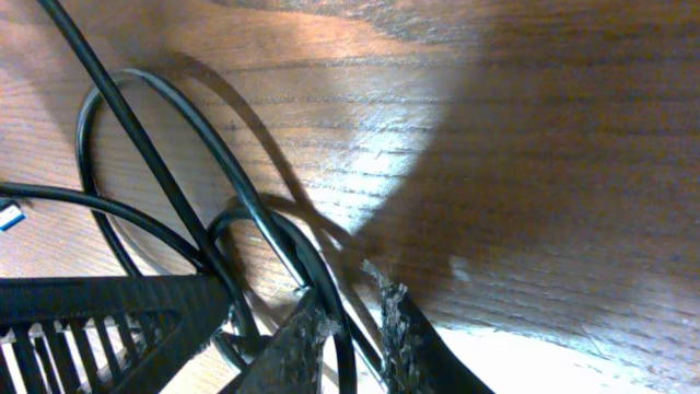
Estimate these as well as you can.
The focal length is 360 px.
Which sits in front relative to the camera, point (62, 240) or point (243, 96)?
point (243, 96)
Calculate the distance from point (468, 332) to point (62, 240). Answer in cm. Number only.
20.7
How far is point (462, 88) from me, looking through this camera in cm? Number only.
7.0
